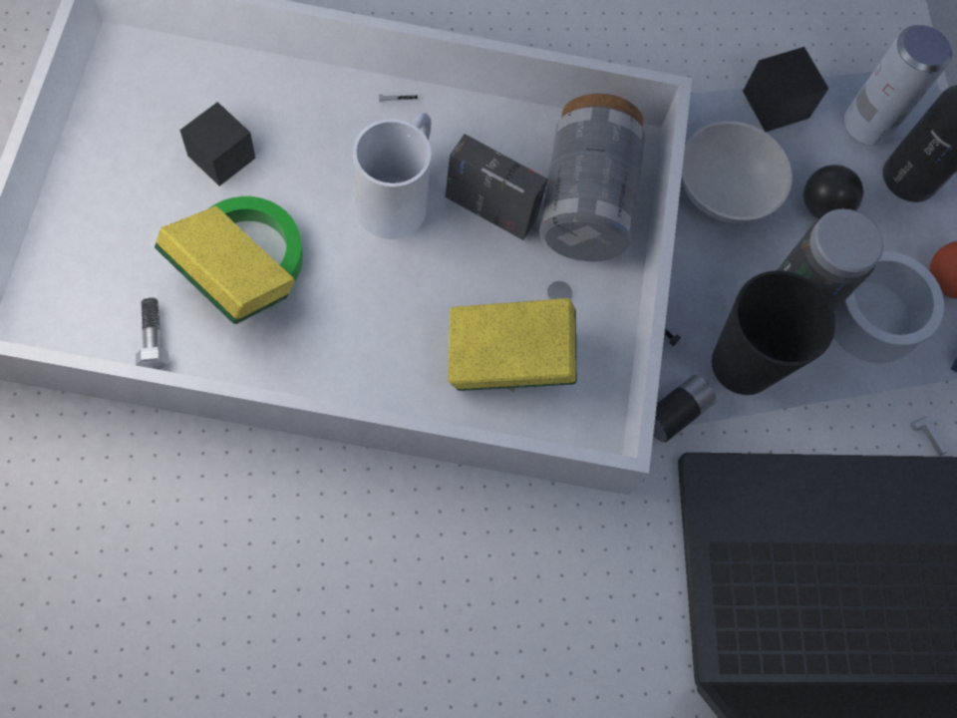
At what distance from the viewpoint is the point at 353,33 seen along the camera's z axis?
1.053m

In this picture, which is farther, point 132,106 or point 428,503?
point 132,106

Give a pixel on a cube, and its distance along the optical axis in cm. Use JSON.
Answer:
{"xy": [218, 144], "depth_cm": 100.9}

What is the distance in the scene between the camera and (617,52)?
1.145 meters

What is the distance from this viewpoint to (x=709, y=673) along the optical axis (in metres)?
0.910

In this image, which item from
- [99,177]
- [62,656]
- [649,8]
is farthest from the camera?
[649,8]

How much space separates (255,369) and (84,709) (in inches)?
12.38

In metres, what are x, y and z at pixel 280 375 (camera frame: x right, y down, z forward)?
(-0.179, 0.015, 0.981)

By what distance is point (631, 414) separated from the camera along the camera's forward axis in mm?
972

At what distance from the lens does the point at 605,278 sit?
3.426 ft

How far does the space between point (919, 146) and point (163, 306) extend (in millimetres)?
731

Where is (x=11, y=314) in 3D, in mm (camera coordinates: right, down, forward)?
(-421, -40, 980)

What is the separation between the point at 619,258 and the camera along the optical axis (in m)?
1.053

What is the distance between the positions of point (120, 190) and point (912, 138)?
0.764m

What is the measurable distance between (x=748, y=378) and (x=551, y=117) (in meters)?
0.341

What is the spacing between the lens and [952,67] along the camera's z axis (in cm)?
201.8

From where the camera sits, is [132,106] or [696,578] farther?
[132,106]

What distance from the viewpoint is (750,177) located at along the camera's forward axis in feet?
3.603

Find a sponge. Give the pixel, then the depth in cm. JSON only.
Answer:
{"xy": [223, 264], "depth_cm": 94.0}
